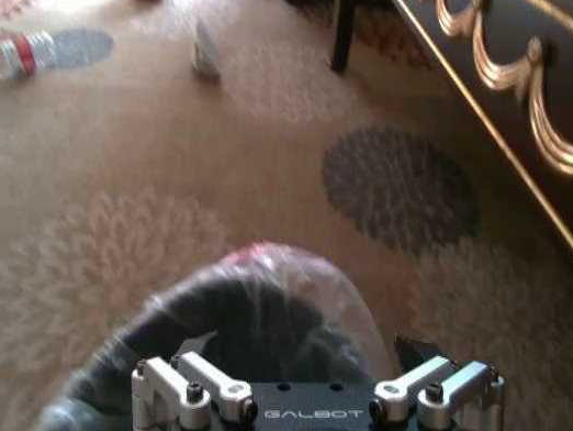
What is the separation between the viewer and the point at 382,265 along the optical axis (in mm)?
663

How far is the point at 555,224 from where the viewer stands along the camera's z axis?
1.012ft

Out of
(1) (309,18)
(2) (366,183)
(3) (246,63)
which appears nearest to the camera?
(2) (366,183)

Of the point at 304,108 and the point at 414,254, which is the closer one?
the point at 414,254

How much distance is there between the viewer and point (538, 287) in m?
0.66

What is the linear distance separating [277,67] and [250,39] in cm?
18.3

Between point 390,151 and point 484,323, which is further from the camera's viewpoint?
point 390,151

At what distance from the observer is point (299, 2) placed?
147.6 cm

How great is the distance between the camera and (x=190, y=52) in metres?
1.15

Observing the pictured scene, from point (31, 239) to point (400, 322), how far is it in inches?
26.09

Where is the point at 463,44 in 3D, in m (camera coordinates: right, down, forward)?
(0.216, -0.156, 0.441)

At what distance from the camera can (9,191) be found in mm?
710

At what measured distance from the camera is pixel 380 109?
101.2 centimetres

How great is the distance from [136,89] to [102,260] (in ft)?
1.59

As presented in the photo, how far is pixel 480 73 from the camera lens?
406mm

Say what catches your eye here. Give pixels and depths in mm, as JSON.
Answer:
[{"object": "bin", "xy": [258, 315], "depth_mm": 274}]

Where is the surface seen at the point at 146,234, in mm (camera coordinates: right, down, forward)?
(-265, 27, 669)

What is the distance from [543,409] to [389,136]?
55.9 cm
